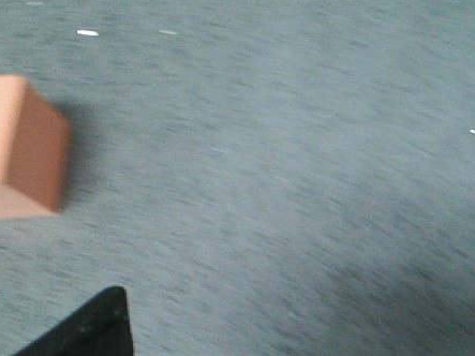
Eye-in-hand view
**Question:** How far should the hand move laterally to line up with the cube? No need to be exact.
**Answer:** Maybe 15 centimeters to the left.

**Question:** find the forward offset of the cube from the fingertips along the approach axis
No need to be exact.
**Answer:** I'd say 16 centimeters.

